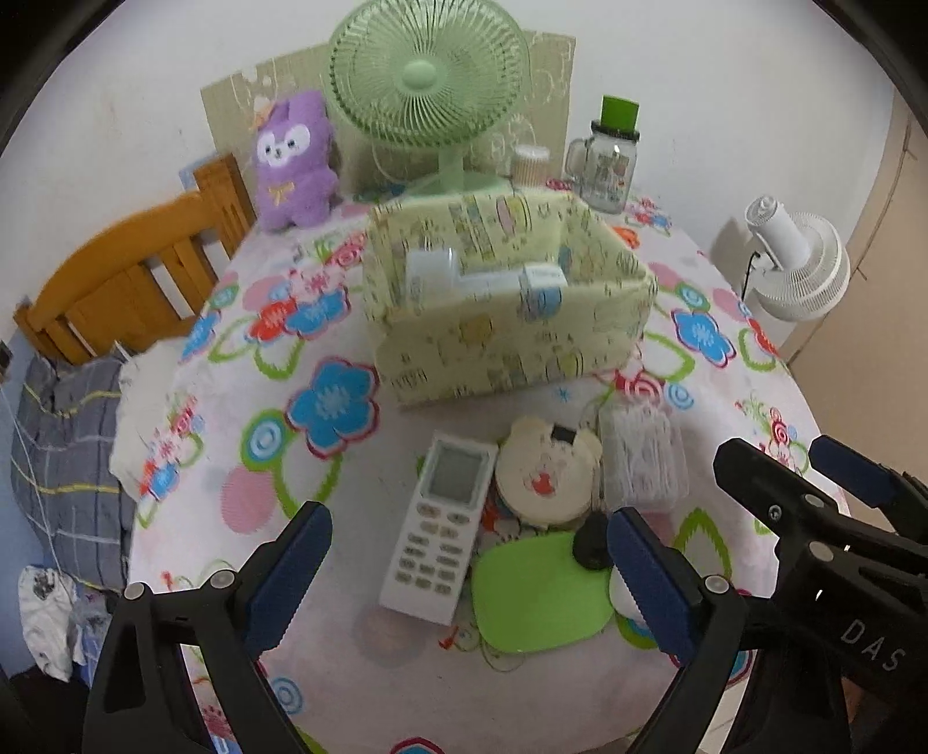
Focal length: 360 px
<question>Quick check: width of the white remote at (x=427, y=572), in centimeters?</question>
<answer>around 4.4 cm</answer>
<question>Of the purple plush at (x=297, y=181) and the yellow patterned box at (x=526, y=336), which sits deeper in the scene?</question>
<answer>the purple plush</answer>
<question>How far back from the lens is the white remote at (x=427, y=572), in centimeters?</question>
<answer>around 19.0 cm</answer>
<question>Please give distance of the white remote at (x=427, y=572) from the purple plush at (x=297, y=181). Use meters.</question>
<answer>around 0.508 m</answer>
